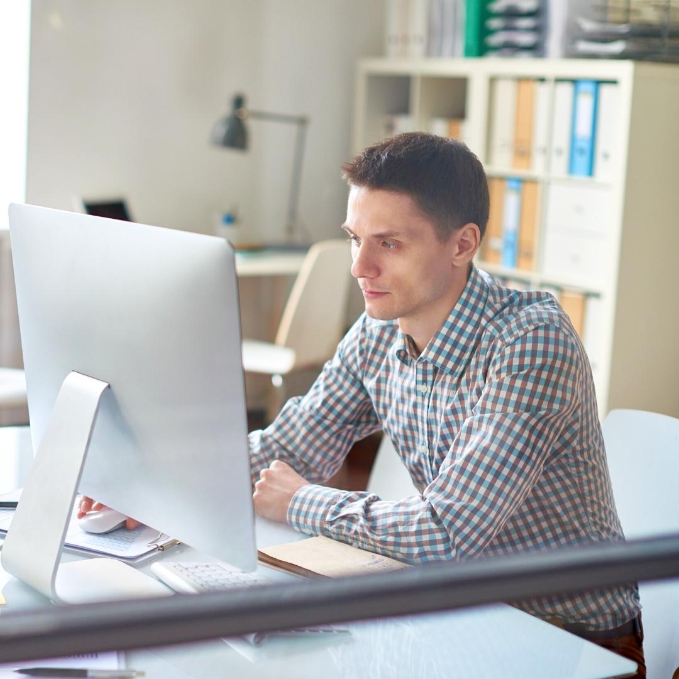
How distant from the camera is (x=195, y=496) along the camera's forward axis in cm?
100

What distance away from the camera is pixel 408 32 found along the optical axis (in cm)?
408

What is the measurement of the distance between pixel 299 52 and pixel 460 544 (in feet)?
11.4

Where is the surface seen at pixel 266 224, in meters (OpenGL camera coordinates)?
(-0.33, 0.52, -4.42)

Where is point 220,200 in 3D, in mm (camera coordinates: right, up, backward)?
(-517, 607, -4277)

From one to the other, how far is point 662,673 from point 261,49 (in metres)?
3.46

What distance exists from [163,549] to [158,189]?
3.02 meters

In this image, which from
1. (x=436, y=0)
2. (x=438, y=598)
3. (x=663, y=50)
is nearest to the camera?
(x=438, y=598)

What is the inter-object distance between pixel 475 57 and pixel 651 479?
262cm

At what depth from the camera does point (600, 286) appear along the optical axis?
3195 millimetres

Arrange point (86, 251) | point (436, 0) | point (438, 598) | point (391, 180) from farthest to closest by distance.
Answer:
point (436, 0) > point (391, 180) > point (86, 251) > point (438, 598)

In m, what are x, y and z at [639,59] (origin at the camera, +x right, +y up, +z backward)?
(0.94, 0.88, -3.09)

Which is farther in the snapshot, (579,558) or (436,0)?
(436,0)

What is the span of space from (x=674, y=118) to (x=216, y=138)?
1.76 metres

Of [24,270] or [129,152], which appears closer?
[24,270]

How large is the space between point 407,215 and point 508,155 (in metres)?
2.32

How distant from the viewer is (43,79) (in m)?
3.75

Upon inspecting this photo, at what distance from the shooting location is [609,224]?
3.13 m

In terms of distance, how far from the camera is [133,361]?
1037 millimetres

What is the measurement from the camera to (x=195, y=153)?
13.6 ft

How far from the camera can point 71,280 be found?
1095 millimetres

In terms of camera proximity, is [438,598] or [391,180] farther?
[391,180]

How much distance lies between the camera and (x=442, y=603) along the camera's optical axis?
1.20 ft
